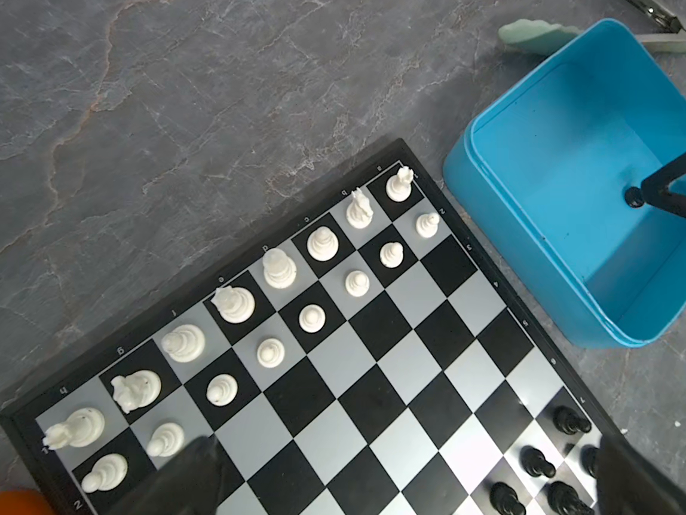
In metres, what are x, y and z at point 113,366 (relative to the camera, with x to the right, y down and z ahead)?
(-0.126, 0.056, 0.258)

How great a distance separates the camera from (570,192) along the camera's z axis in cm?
30.9

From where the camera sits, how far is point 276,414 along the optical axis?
256 mm

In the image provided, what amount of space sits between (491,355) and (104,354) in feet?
0.771

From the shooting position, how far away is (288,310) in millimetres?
267

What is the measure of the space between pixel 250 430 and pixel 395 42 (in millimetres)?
291

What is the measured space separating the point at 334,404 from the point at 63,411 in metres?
0.145

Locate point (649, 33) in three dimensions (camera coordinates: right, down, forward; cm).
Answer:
(31.2, -21.3, 34.8)

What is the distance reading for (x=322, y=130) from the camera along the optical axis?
30.9 cm

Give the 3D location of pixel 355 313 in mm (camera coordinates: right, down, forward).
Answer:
(10, 33, 268)

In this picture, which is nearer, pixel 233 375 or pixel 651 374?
pixel 233 375

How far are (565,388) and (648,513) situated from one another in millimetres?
226

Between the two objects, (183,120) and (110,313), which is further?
(183,120)

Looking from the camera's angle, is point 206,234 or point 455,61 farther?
point 455,61

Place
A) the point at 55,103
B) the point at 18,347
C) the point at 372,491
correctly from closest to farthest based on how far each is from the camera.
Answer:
the point at 372,491, the point at 18,347, the point at 55,103

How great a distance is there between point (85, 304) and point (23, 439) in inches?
2.74

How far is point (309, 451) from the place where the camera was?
25.3cm

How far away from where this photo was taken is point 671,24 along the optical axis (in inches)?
13.40

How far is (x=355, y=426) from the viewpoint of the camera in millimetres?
256

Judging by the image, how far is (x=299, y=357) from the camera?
0.262m

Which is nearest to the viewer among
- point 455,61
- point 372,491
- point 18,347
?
point 372,491

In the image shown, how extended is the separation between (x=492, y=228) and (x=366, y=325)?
4.46 inches

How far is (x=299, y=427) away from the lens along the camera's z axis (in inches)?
10.04
